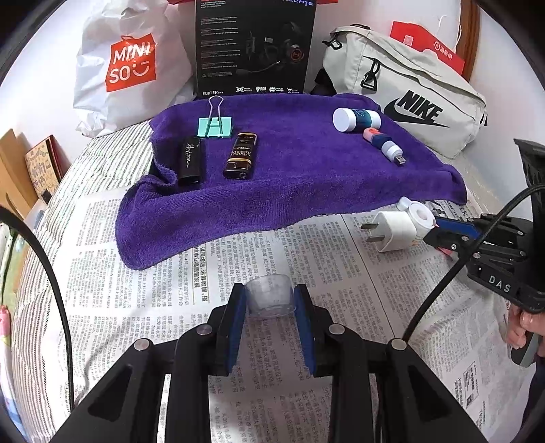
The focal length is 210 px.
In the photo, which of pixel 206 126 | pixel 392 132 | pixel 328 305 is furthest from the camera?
pixel 392 132

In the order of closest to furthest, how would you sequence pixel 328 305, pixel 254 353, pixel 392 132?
pixel 254 353 < pixel 328 305 < pixel 392 132

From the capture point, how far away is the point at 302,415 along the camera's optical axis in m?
0.081

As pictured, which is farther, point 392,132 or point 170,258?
point 392,132

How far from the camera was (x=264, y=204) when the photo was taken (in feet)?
0.460

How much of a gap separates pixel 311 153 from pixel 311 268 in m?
0.137

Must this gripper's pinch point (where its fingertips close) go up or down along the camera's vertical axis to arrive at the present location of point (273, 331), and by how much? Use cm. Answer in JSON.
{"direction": "down", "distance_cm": 2.0}

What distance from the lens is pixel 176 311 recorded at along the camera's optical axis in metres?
0.117

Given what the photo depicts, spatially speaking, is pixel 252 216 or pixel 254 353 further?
pixel 252 216

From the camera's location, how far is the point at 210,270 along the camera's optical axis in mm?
136

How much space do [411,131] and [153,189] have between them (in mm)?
429

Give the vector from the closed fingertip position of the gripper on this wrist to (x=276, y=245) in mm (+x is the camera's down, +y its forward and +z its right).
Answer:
(-29, 20, 6)

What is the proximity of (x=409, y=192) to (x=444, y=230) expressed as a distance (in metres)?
0.058

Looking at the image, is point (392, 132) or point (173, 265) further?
point (392, 132)

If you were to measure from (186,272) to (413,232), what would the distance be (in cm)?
17.2

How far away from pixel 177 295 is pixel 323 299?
9.4 cm

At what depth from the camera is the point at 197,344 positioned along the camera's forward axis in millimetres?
67

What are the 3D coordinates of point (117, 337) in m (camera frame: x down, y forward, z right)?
(0.066, 0.099, -0.100)

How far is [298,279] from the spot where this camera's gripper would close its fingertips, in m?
0.021

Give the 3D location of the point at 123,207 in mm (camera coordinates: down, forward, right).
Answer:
(-21, 121, -104)

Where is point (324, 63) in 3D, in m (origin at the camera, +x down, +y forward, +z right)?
(-0.371, 0.322, 0.119)

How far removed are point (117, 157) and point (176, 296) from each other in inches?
8.98

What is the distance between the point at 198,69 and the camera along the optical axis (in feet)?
0.891

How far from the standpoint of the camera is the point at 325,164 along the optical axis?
20.7 cm

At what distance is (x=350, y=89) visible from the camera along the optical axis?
295 millimetres

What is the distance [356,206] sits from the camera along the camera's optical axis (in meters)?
0.167

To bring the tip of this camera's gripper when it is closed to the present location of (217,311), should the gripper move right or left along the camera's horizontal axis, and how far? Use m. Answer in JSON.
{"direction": "left", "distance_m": 0.023}
